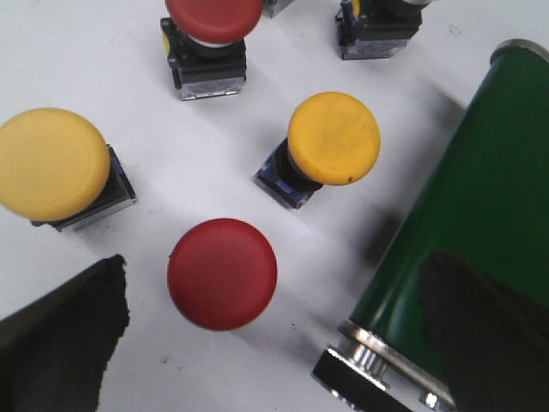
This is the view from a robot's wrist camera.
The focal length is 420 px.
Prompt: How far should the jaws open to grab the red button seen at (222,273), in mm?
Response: 38 millimetres

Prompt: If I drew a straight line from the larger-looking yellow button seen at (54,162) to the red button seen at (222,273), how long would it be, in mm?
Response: 67 millimetres

